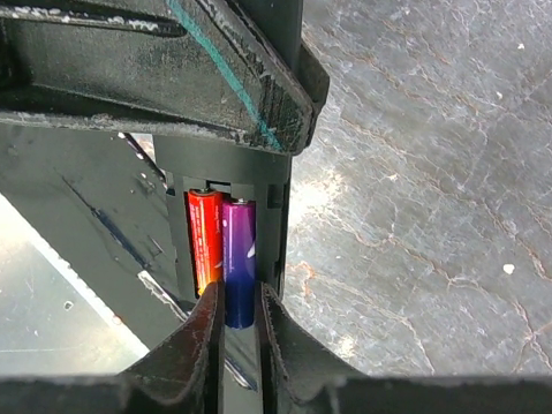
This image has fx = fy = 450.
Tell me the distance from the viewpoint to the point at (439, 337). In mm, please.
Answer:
327
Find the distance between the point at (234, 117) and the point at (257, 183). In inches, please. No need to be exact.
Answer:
1
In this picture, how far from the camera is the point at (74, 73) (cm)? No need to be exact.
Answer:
10
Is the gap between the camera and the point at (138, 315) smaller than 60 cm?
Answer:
Yes.
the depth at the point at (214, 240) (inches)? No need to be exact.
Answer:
5
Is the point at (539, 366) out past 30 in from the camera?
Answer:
No.
